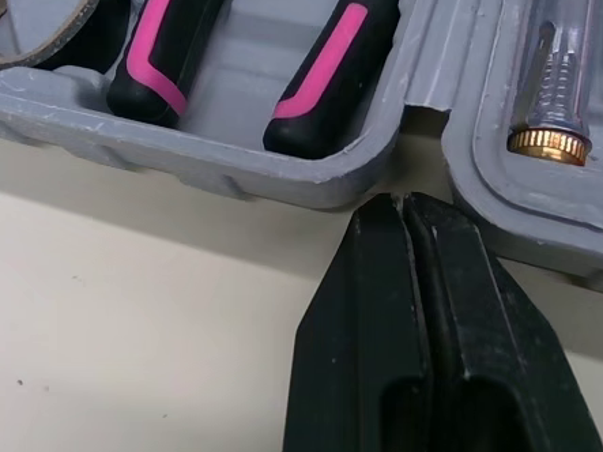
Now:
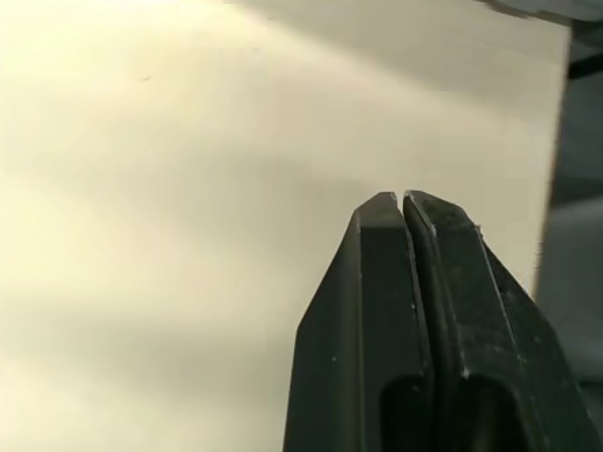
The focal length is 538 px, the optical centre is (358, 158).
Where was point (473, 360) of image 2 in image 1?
on the gripper
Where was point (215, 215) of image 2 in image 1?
out of view
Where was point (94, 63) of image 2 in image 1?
[240, 385]
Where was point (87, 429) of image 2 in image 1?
out of view
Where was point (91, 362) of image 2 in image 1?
out of view
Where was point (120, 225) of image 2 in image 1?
out of view
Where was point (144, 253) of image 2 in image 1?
out of view
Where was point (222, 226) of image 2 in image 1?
out of view
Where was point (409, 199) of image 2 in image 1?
on the gripper
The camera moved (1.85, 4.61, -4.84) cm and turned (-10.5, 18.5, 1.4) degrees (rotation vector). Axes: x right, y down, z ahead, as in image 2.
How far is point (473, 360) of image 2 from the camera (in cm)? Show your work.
Same point in image 1: it moves with the camera, so can't triangulate
Depth by eye ~ 5.7 cm
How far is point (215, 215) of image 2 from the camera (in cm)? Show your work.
Same point in image 1: out of view, so can't triangulate
Depth by eye ~ 12.7 cm
